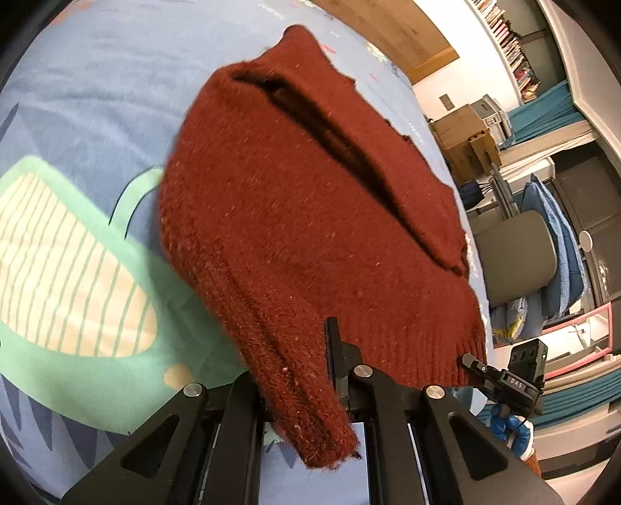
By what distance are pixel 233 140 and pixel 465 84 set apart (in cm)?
221.2

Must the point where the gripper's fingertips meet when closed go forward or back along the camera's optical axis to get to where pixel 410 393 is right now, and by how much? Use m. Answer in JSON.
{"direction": "back", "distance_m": 0.057}

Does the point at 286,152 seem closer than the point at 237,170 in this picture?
No

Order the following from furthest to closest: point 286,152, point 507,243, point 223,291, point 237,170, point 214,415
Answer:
1. point 507,243
2. point 286,152
3. point 237,170
4. point 223,291
5. point 214,415

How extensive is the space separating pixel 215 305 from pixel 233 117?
131 millimetres

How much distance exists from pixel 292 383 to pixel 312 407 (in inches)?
0.41

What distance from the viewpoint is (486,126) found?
129.9 centimetres

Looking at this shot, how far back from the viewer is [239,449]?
0.149ft

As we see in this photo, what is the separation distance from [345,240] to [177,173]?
13.0cm

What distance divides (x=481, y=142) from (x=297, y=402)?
2.07 meters

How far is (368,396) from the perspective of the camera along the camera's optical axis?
7.3 centimetres

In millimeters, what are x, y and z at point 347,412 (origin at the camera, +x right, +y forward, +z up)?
(12, 67, -51)

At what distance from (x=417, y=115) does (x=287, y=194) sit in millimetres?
1264

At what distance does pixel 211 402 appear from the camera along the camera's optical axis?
66mm

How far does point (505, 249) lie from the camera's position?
93.1 cm

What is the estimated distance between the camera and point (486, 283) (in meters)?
0.97

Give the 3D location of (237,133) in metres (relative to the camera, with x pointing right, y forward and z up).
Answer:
(-0.051, 0.139, 0.087)

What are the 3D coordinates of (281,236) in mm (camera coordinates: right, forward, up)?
(-20, 147, 15)

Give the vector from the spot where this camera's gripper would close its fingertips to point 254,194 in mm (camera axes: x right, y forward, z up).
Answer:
(-36, 10, 76)

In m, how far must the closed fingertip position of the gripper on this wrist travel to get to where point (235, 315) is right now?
0.06

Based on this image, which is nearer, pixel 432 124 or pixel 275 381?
pixel 275 381

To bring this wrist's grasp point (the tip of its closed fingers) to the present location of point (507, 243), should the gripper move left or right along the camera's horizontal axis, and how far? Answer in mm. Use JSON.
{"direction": "right", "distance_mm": 1018}

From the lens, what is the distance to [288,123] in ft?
0.57

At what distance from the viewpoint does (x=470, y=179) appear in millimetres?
1728

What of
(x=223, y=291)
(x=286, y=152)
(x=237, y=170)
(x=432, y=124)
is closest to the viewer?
(x=223, y=291)

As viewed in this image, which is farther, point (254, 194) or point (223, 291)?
point (254, 194)

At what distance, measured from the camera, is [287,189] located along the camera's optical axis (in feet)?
0.52
